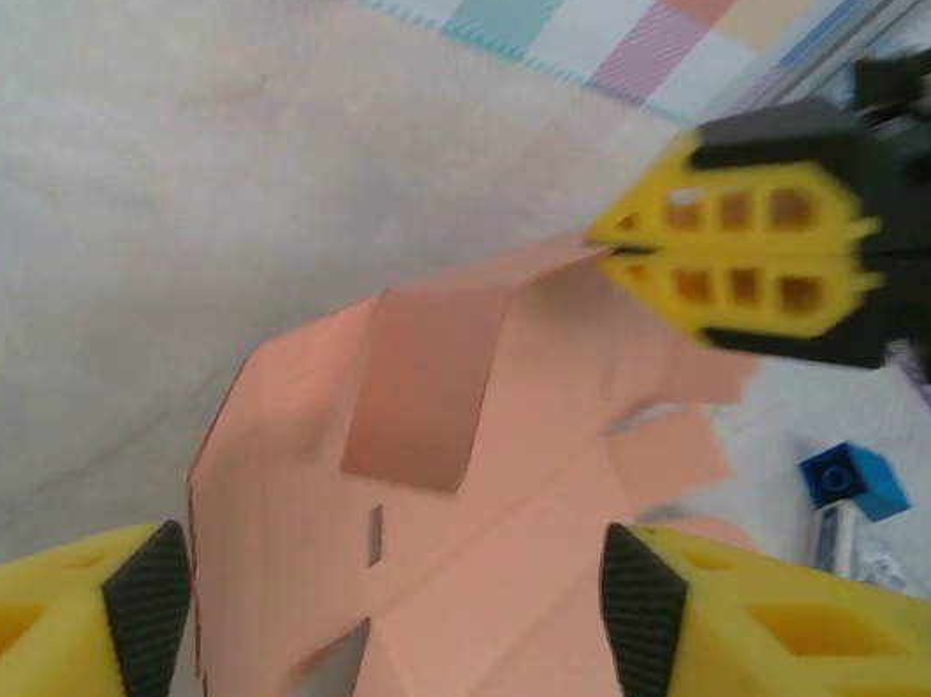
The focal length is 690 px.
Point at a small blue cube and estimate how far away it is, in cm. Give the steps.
Location: (847, 470)
Edge pixels: (815, 504), (889, 467)
Apparent size = sqrt((889 - 815)**2 + (504 - 467)**2) = 83 px
Actual size ~ 4.6 cm
Depth = focal length * actual size / apparent size = 690 * 4.6 / 83 = 38.2 cm
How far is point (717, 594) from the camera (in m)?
0.07
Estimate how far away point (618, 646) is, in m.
0.09
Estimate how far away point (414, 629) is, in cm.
21.6
